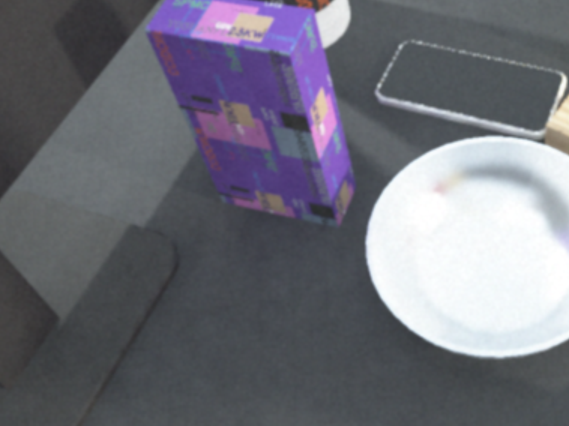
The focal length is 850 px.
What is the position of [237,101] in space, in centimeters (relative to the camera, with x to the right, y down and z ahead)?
(-2.8, -6.9, 53.3)

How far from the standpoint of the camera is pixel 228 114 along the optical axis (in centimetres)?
55.0

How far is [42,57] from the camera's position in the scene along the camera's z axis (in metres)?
0.56

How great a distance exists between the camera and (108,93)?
0.74 meters

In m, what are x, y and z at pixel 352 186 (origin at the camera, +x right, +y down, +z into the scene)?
(0.050, -0.019, 0.625)

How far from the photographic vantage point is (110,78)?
2.473ft

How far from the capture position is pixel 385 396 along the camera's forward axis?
53.8 cm

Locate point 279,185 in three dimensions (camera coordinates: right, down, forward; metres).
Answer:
(-0.002, -0.019, 0.598)

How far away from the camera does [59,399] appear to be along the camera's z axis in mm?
576

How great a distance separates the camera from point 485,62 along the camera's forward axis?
2.191 ft

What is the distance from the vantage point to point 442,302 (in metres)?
0.56

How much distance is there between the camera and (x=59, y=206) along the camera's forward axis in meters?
0.67
